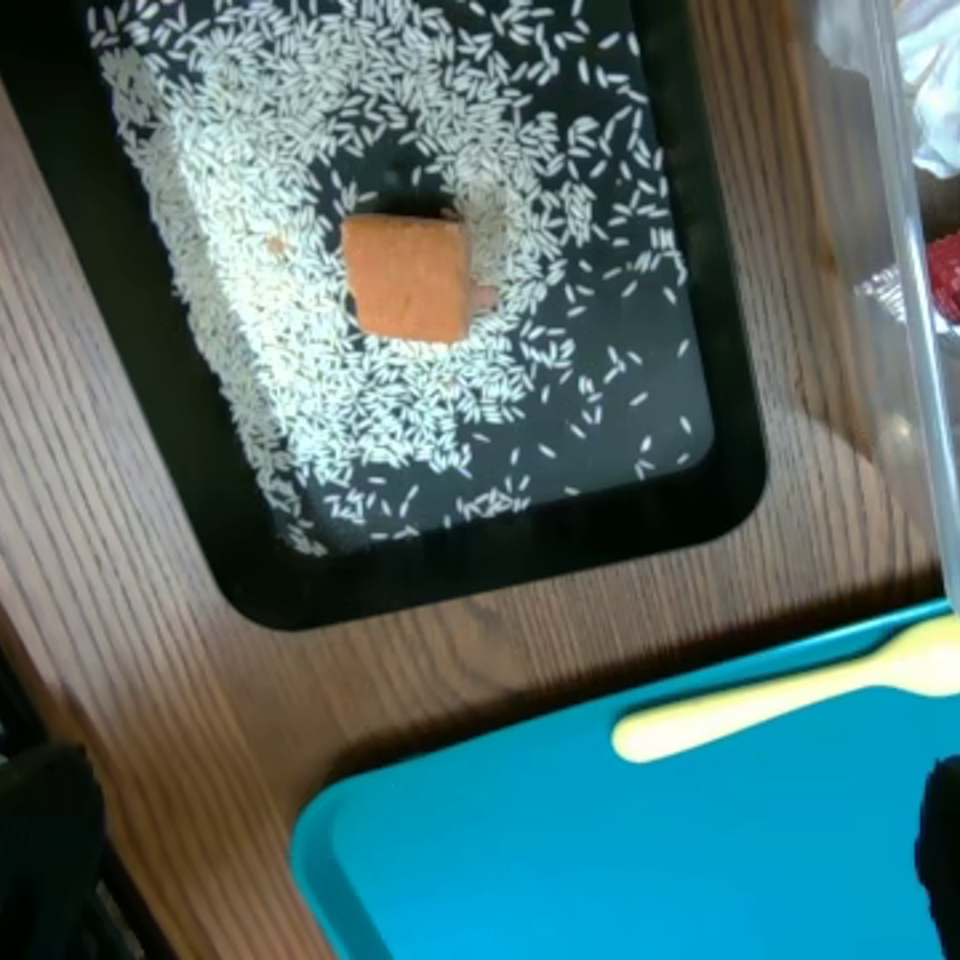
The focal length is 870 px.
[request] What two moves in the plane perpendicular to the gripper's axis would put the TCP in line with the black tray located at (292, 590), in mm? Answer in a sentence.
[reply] It's 80 mm to the left and 102 mm down in the gripper's frame.
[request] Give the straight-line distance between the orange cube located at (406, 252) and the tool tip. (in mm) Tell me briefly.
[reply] 201 mm away.
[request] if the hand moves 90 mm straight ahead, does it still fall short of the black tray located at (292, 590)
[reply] yep
